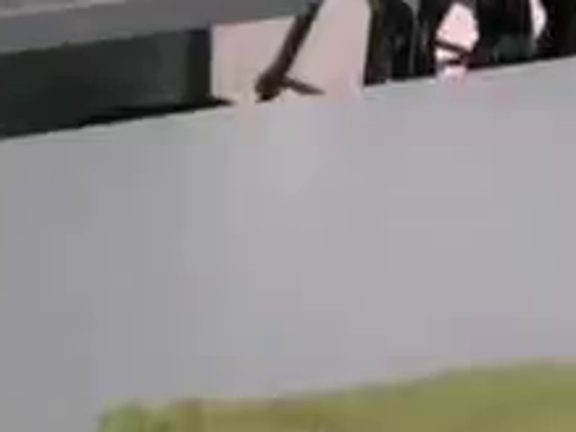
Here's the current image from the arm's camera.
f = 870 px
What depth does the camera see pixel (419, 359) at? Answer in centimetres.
27.2 cm
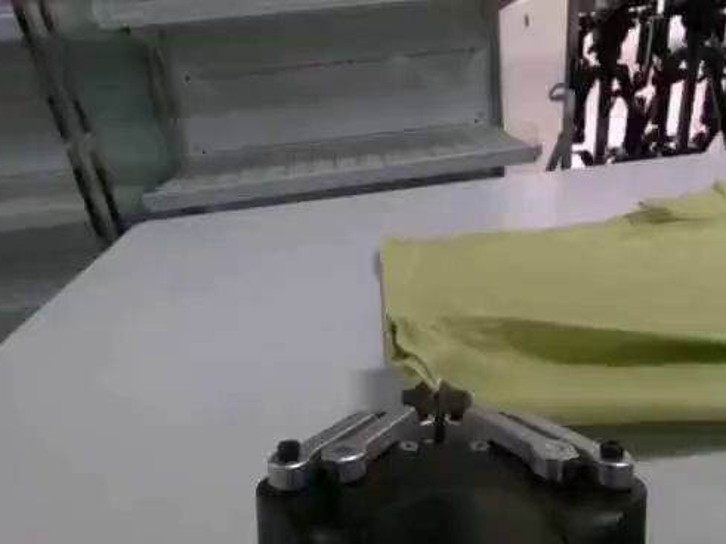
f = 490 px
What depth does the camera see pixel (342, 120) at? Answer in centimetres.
141.3 cm
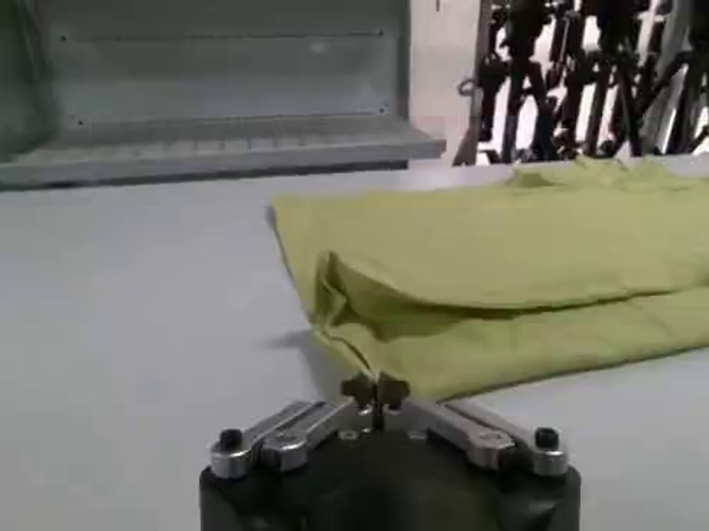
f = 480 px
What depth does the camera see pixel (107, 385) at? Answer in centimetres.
22.6 cm
